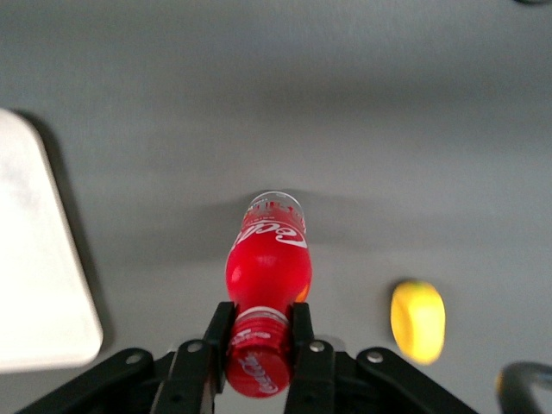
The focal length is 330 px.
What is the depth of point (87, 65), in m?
0.272
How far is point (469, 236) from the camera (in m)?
0.326
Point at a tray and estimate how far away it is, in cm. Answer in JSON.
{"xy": [35, 285], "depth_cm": 33.4}
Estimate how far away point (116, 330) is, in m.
0.354
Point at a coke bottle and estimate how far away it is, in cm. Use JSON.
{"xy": [268, 260], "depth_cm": 16.9}
